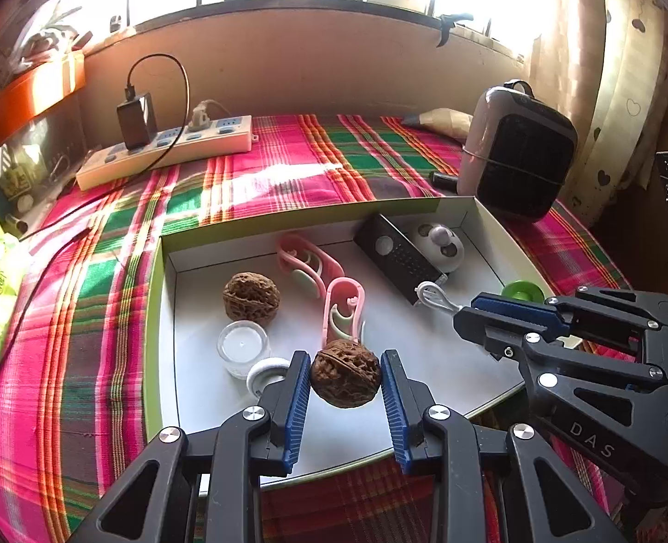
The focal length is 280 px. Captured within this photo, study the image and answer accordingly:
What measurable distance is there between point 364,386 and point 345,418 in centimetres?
3.8

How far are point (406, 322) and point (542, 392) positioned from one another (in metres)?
0.100

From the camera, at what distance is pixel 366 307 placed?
0.568 ft

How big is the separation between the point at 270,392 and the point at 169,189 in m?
0.255

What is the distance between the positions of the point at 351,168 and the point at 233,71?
1.037 ft

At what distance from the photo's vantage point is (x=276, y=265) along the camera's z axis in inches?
7.42

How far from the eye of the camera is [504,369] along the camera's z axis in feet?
0.489

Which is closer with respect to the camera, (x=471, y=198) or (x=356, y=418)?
(x=356, y=418)

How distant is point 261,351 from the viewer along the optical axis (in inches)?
5.16

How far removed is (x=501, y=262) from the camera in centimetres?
19.4

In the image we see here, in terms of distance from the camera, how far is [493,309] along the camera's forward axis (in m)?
0.137

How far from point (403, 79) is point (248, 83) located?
11.23 inches

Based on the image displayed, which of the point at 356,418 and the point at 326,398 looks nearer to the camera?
the point at 326,398

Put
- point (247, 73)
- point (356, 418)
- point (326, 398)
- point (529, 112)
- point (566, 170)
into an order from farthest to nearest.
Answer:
1. point (247, 73)
2. point (566, 170)
3. point (529, 112)
4. point (356, 418)
5. point (326, 398)

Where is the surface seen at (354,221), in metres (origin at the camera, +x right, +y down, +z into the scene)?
(0.014, -0.035, 0.196)

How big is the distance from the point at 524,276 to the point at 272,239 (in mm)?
181

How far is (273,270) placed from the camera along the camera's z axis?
0.186 m

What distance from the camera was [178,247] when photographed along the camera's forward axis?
0.163 meters

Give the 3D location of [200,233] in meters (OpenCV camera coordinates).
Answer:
(-0.083, -0.024, 0.163)

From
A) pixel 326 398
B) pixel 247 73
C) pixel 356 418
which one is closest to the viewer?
pixel 326 398

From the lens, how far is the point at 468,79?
445mm

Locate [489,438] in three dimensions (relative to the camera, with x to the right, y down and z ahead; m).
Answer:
(0.045, 0.049, 0.064)

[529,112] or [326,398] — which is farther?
[529,112]
